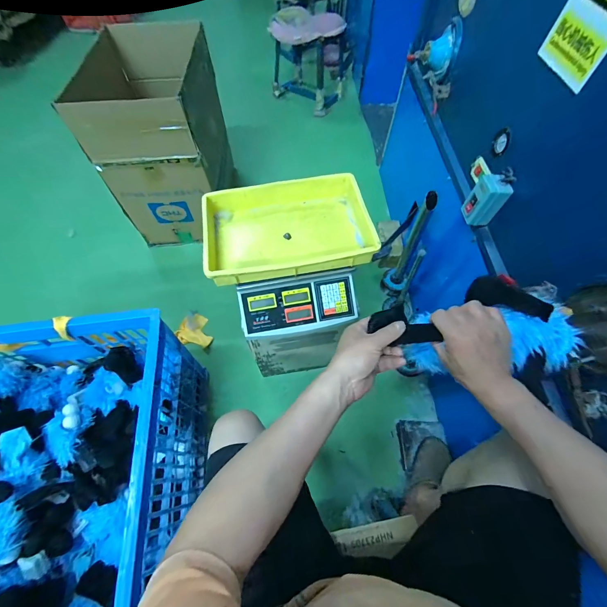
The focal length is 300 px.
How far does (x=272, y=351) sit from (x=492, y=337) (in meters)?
0.579

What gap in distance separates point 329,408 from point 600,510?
0.279 meters

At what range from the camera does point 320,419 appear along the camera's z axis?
369 millimetres

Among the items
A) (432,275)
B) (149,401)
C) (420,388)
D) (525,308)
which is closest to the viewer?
(525,308)

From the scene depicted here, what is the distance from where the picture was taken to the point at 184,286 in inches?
50.67

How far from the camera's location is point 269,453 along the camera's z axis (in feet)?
1.105

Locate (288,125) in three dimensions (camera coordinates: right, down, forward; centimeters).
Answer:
(-9.6, -115.0, 192.7)

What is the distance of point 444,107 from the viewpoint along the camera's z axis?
90.3cm

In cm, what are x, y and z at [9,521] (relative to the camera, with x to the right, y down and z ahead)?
(-59.7, 44.3, 59.9)

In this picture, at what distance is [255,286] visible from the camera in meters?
0.661

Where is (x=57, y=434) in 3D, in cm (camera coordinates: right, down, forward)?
(-56.8, 30.3, 68.3)

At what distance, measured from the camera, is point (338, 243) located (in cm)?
67.9

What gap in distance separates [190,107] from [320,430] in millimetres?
982

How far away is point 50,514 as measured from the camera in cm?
66.4

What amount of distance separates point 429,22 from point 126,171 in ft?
3.764

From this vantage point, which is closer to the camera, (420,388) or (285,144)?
(420,388)

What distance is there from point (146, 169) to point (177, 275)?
1.448ft

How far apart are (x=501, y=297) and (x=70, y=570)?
1085 mm

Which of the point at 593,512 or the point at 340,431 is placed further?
the point at 340,431

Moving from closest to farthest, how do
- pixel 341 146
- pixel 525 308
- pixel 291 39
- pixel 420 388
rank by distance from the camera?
pixel 525 308 → pixel 420 388 → pixel 291 39 → pixel 341 146

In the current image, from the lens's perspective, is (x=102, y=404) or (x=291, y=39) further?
(x=291, y=39)

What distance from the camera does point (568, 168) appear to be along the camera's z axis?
22.53 inches

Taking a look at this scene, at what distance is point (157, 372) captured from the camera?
0.647 meters
